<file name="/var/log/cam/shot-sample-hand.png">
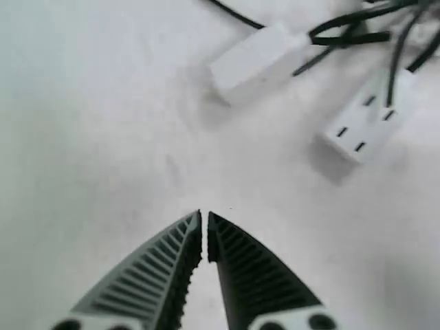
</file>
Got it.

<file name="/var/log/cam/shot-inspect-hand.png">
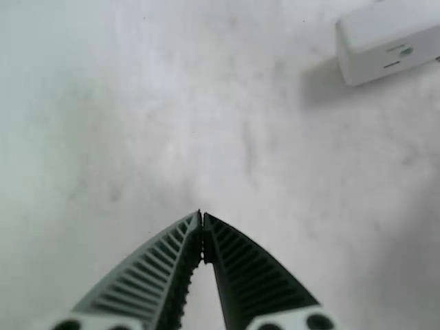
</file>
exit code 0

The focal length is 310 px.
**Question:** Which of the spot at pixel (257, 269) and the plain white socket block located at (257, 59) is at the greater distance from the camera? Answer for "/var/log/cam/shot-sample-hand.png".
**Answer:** The plain white socket block located at (257, 59)

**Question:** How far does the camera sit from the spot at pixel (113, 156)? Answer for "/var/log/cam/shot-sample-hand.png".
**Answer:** 20.4 centimetres

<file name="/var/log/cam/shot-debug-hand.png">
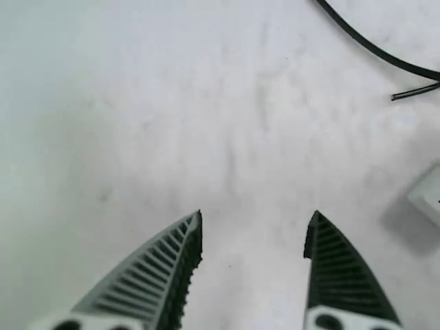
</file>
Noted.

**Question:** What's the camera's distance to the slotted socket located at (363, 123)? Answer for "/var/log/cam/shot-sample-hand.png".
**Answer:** 17.2 centimetres

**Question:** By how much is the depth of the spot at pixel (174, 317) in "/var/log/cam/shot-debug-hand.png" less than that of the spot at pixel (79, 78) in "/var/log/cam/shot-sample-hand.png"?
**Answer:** 12.0 centimetres

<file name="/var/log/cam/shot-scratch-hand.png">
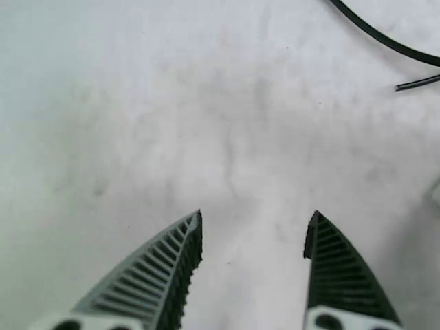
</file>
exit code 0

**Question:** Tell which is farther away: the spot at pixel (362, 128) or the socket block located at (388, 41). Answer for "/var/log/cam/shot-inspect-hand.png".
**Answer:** The spot at pixel (362, 128)

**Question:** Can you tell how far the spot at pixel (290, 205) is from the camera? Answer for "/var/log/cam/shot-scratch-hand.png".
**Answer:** 16.2 centimetres

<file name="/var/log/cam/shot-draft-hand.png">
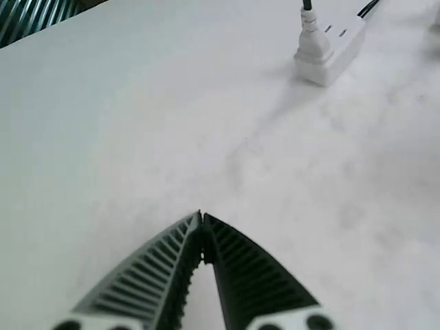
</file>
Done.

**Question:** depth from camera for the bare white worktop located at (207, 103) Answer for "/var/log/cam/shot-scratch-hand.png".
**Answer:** 18.0 centimetres

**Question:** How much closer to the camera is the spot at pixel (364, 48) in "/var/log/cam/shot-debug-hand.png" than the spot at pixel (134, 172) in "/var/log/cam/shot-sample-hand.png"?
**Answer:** 2.9 centimetres

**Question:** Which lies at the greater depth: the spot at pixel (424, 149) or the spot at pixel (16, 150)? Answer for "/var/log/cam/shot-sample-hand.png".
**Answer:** The spot at pixel (16, 150)

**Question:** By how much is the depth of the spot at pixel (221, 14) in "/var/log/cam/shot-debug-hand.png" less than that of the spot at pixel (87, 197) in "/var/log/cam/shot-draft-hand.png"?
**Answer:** 5.3 centimetres

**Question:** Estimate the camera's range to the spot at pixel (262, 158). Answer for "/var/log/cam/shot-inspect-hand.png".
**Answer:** 15.5 centimetres

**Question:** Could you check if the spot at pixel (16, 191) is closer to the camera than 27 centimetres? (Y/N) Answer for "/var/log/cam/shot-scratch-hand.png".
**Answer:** Y

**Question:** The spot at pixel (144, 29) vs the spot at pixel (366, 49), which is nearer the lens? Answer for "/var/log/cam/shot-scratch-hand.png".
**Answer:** The spot at pixel (366, 49)

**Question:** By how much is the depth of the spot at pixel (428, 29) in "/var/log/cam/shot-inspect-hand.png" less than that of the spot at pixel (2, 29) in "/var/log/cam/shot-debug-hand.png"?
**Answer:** 9.7 centimetres

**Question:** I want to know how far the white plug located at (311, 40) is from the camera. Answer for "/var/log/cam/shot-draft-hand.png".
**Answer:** 19.2 centimetres

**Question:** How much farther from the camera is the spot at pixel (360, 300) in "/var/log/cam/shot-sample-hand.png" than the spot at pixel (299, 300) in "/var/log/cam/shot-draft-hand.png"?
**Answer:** 10.1 centimetres

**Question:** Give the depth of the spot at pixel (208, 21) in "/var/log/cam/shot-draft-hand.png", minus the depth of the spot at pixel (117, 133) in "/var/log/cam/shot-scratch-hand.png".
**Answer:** 11.6 centimetres

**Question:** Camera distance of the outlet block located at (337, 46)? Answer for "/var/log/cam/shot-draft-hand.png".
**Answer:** 20.2 centimetres

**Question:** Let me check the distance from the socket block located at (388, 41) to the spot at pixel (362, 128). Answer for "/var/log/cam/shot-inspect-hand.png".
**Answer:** 4.0 centimetres

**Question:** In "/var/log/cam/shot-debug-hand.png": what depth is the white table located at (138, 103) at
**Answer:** 18.9 centimetres

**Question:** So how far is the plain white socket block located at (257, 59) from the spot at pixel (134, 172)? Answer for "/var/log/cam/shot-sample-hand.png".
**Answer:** 10.4 centimetres

